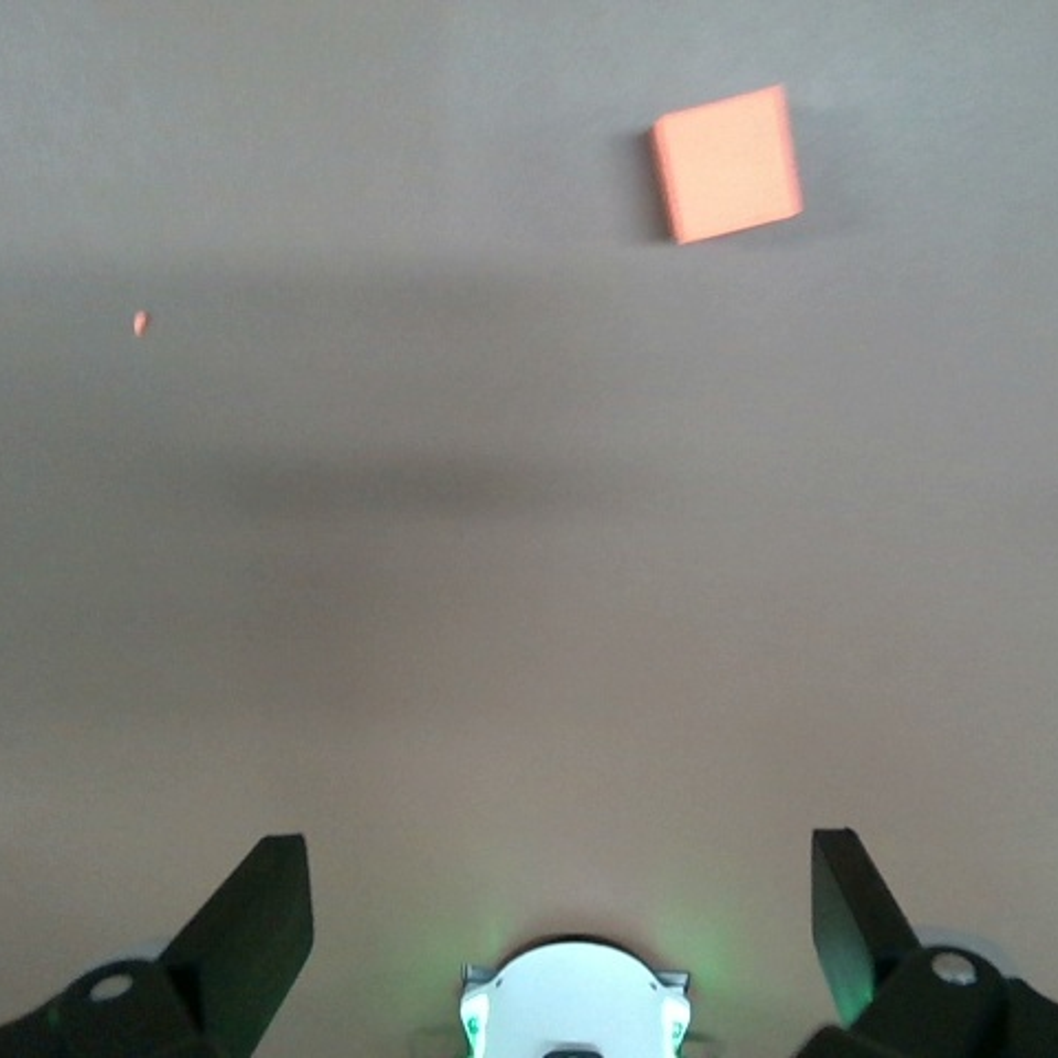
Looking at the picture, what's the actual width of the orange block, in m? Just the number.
0.064

